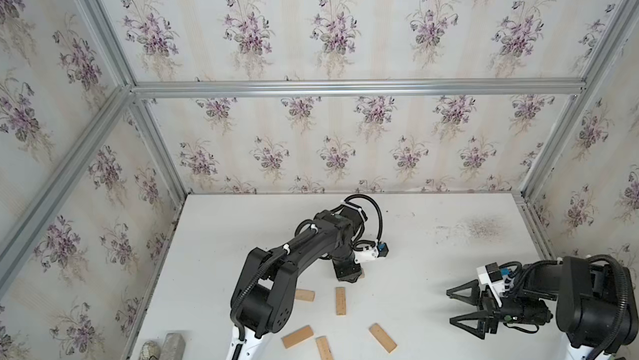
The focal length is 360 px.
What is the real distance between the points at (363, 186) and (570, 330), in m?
0.812
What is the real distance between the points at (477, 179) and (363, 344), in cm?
70.1
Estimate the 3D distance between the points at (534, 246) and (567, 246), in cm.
8.7
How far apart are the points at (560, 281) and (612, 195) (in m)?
0.471
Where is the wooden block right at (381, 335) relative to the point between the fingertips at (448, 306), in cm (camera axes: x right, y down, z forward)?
-14.8, 8.7, 6.8
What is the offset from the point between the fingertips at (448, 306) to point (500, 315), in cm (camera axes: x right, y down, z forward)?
9.6, 0.7, -6.0
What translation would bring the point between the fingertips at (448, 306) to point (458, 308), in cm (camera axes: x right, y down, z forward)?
6.1, 3.0, 12.2
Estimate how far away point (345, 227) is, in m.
0.784
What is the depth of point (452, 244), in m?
1.107
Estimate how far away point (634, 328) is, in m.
0.534
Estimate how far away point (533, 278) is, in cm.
76.5
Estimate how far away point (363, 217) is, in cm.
89.6
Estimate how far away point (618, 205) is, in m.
0.904
